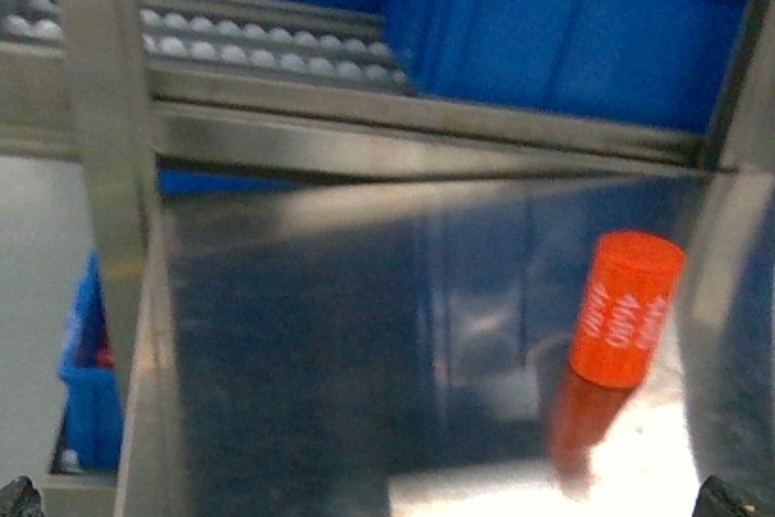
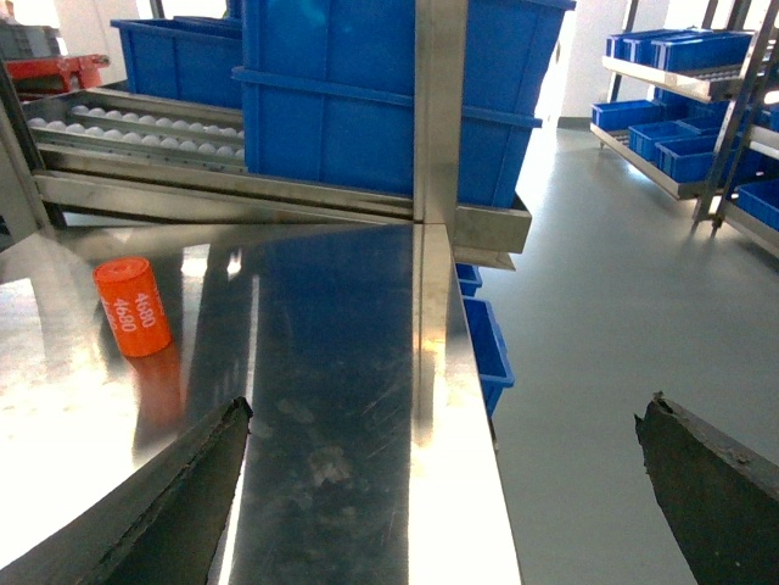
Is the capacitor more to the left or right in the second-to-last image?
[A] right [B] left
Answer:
[A] right
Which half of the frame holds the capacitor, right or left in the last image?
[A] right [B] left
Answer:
[B] left
